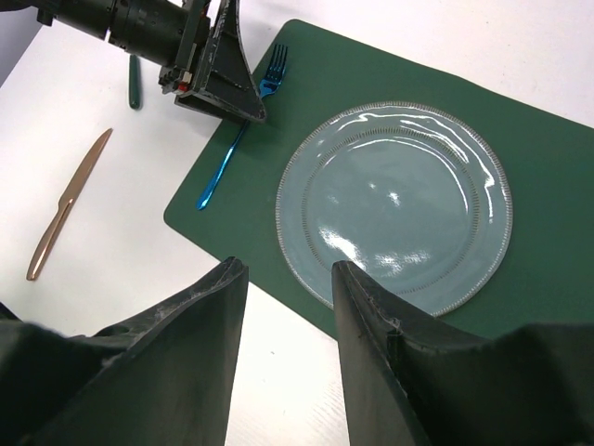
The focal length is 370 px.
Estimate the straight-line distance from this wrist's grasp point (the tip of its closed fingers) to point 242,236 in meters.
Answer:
0.26

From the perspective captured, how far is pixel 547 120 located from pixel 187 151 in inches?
15.43

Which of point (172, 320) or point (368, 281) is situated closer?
point (172, 320)

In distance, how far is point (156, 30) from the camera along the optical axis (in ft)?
1.03

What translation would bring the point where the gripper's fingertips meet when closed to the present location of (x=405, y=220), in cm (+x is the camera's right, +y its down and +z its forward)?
(11.1, -1.8, 21.0)

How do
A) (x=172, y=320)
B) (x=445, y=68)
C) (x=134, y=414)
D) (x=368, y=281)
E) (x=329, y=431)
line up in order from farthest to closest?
1. (x=445, y=68)
2. (x=329, y=431)
3. (x=368, y=281)
4. (x=172, y=320)
5. (x=134, y=414)

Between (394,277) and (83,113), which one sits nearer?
(394,277)

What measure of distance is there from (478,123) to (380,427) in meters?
0.37

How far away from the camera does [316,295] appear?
1.165 ft

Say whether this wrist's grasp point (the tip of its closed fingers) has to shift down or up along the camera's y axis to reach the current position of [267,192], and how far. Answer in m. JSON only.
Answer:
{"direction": "up", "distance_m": 0.049}

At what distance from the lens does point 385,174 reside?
374 mm

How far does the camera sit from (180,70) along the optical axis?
333 mm

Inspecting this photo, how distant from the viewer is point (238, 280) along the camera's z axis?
0.428 ft

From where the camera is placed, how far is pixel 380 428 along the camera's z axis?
7.7 cm

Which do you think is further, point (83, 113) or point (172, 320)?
point (83, 113)

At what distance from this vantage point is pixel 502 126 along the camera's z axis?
14.35 inches

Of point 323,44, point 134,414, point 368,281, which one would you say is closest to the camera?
point 134,414

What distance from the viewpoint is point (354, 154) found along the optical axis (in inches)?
15.21

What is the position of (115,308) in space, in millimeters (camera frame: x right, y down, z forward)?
(-209, 103, 423)

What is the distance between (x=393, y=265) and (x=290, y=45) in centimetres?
29.4

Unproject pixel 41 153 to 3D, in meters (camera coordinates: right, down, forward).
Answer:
(-0.356, -0.093, 0.507)

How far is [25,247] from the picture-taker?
475mm

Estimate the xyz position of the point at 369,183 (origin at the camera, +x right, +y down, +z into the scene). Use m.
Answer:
(0.077, -0.038, 0.376)

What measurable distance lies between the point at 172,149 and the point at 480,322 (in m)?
0.39

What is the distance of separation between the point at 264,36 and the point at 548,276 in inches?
16.28

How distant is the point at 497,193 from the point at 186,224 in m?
0.33

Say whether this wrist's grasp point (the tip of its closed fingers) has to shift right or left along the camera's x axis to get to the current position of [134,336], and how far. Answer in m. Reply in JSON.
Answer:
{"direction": "left", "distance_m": 0.027}
